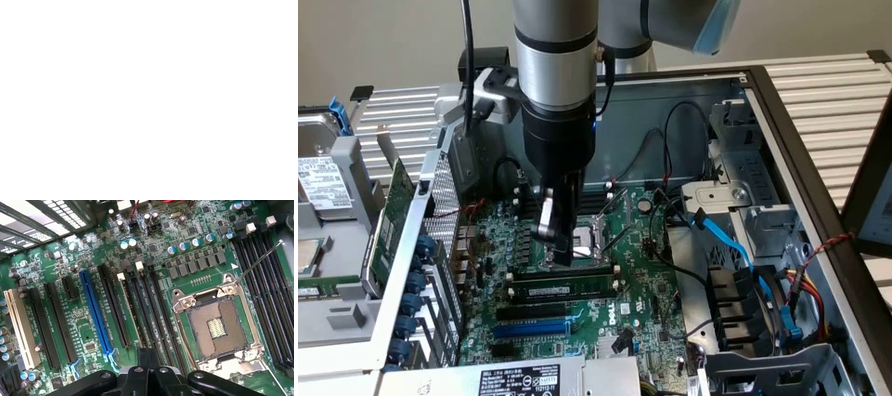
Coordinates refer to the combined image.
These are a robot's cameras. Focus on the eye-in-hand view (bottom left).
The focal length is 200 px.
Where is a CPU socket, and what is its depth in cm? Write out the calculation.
Pixel: (215, 328)
Opposite edges: (205, 290), (231, 375)
Apparent size = √((231 - 205)² + (375 - 290)²) = 89 px
Physical size ≈ 8.9 cm
Depth = focal length · physical size / apparent size = 200 · 8.9 / 89 = 20.0 cm
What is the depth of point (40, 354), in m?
0.22
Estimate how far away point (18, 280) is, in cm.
22.2
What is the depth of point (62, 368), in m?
0.22
